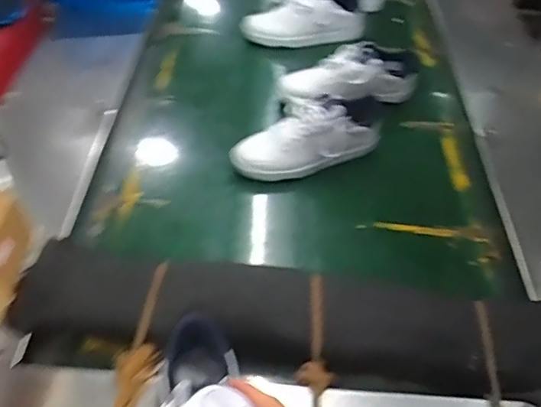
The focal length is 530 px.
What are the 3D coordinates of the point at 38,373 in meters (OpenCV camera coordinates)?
(-0.321, 0.236, 0.733)

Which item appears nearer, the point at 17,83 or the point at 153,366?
the point at 153,366

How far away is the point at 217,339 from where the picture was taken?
681 millimetres

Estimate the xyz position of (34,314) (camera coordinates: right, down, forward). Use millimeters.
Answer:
(-335, 158, 751)

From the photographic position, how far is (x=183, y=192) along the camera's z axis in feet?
3.293

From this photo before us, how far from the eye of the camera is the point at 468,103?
1196mm

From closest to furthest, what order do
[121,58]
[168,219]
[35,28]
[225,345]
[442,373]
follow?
[225,345]
[442,373]
[168,219]
[121,58]
[35,28]

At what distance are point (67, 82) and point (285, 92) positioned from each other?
444 mm

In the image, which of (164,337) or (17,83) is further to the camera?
(17,83)

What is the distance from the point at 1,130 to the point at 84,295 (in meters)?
0.480

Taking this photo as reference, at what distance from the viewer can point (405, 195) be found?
40.11 inches

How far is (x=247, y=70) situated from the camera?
1.364m

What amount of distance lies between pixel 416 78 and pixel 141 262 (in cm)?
70.9

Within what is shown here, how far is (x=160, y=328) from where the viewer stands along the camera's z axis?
0.740 meters

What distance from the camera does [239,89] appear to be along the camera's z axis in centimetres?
139.3

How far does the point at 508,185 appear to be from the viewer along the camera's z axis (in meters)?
1.188

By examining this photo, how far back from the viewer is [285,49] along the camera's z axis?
1335mm

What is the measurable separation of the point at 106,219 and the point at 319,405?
0.494 m

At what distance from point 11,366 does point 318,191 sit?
1.969ft

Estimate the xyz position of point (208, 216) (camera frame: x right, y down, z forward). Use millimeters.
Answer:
(-121, 24, 1024)

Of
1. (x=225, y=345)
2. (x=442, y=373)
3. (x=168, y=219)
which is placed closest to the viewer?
(x=225, y=345)

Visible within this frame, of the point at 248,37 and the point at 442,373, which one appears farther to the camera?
the point at 248,37

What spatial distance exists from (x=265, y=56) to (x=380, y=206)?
55.1 centimetres
